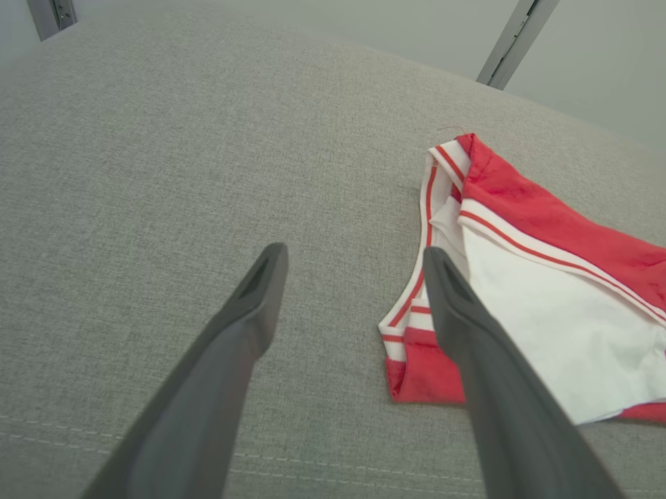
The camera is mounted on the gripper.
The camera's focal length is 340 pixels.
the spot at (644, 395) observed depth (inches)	7.5
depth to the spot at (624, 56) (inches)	27.4
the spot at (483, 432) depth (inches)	2.5
